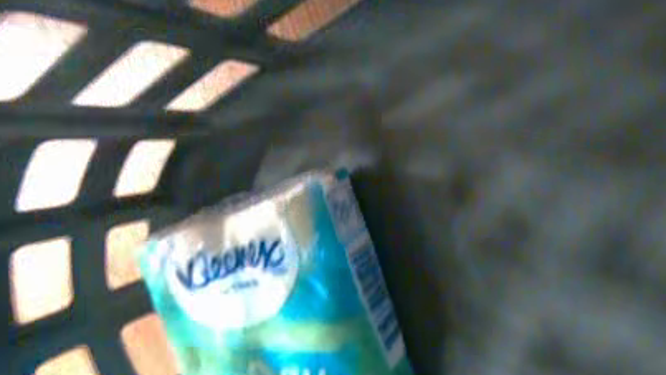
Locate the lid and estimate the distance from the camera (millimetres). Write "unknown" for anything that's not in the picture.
unknown
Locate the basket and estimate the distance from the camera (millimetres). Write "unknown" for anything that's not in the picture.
(595, 207), 119 mm
